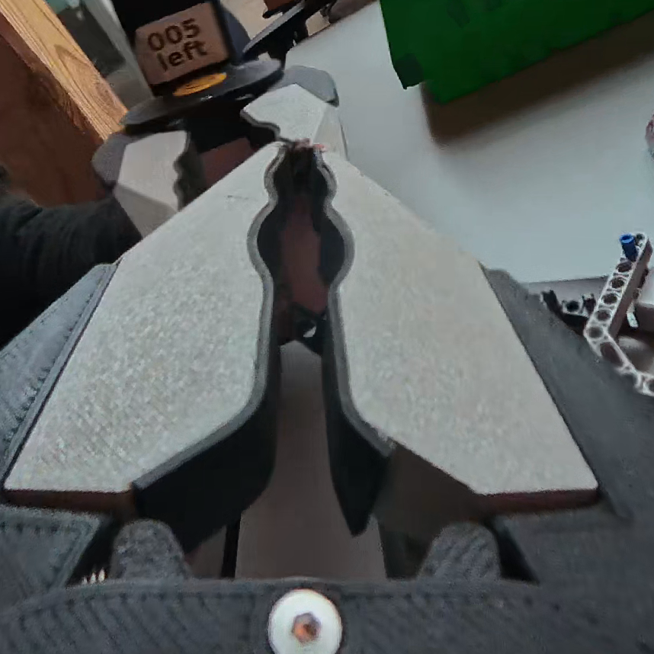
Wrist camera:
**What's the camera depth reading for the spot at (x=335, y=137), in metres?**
0.182 m.

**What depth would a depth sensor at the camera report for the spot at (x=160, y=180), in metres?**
0.181 m.

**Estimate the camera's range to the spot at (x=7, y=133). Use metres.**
0.925 m.

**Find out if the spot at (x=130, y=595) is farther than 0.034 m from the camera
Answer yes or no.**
Yes.

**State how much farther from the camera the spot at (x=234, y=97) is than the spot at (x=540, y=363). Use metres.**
0.150 m.

